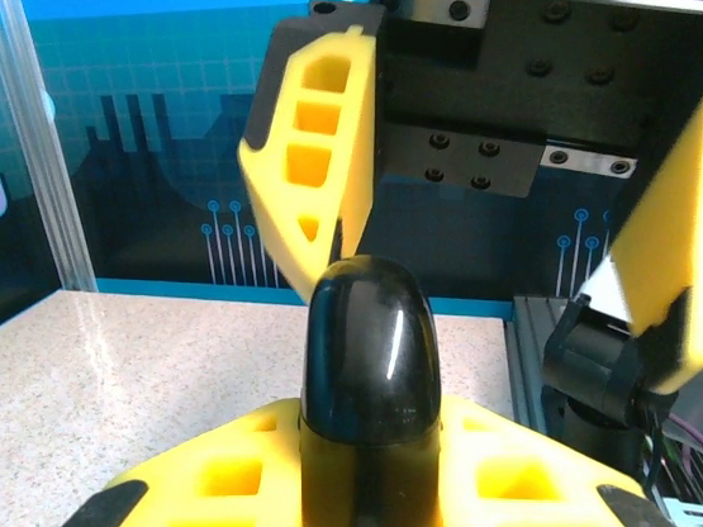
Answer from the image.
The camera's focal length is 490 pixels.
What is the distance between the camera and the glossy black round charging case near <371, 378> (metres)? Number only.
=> 0.063
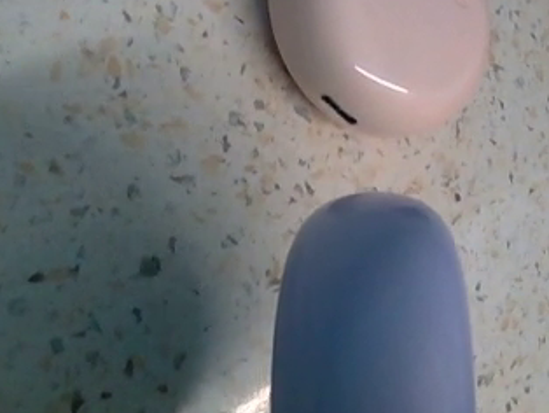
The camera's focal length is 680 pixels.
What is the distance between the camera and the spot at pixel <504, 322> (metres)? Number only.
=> 0.163
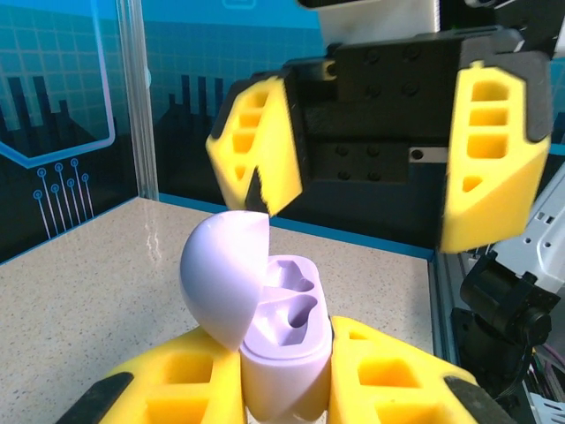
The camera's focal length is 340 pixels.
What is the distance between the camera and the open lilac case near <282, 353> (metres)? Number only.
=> 0.067
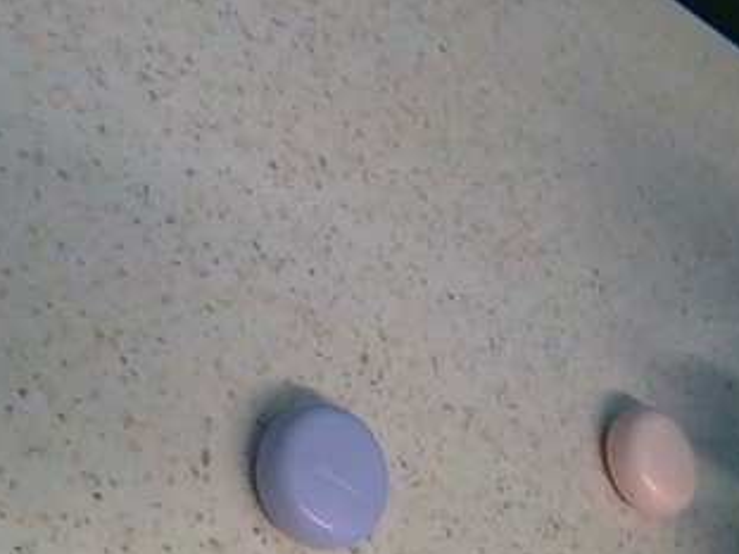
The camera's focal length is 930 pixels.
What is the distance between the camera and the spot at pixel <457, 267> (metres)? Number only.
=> 0.417
